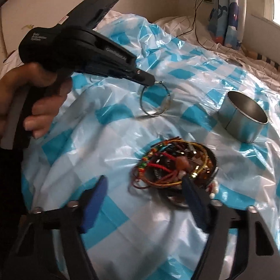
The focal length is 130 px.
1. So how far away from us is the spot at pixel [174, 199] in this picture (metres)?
Looks like 0.126 m.
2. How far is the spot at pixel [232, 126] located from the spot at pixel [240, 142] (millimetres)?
It's about 32 mm.
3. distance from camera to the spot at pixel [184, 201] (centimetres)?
Around 12.3 cm.
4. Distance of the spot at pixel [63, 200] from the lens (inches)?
That's 4.2 in.
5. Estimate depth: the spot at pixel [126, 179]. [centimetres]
I'd say 13.7 cm.
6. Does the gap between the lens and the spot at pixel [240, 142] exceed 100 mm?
Yes
